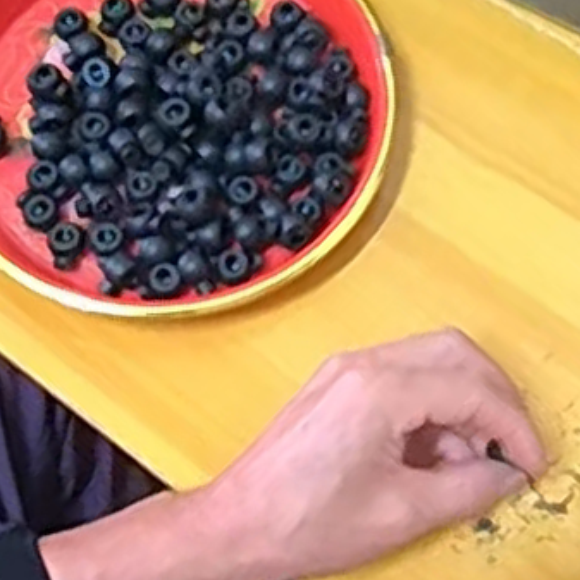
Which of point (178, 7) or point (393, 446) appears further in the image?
point (178, 7)

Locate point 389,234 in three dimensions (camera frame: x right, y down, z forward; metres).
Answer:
(0.047, -0.026, 0.510)

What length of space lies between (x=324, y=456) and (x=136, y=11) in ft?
0.851

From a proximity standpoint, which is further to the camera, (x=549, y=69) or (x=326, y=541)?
(x=549, y=69)

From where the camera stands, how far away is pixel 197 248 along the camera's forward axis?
48.9 cm

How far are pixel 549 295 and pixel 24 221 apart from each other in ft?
0.815

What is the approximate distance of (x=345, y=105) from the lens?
51.2 centimetres

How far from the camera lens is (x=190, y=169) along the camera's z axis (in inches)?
19.74

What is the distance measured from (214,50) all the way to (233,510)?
0.236 m

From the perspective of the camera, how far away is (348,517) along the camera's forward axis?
40.5 centimetres

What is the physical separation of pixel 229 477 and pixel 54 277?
0.137 meters

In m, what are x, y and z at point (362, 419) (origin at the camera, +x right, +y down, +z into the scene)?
(0.026, 0.048, 0.401)

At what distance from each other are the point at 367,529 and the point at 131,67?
0.252 m

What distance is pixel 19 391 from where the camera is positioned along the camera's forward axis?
0.632 metres

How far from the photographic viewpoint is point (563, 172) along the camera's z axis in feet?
1.795

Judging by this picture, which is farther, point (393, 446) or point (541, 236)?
point (541, 236)

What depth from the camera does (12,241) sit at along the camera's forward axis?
501 millimetres

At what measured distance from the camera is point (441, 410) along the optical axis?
40.5 centimetres

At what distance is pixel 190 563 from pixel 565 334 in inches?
8.19

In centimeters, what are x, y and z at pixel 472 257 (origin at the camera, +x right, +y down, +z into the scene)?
(8.5, -1.5, 51.1)

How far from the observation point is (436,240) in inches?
20.18
